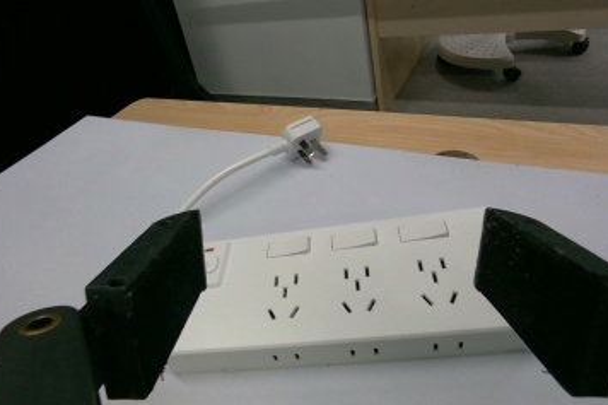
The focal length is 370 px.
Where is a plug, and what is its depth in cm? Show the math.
Location: (303, 132)
Endpoints: (300, 120), (308, 163)
Size in the image = √((308 - 300)² + (163 - 120)²) = 44 px
Real size ≈ 4.1 cm
Distance from the camera = focal length × real size / size in the image = 370 × 4.1 / 44 = 34.5 cm
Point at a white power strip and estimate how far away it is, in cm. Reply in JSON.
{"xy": [345, 294], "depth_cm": 21.4}
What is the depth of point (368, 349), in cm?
19.8
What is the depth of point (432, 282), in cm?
20.7
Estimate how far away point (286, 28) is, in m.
1.453
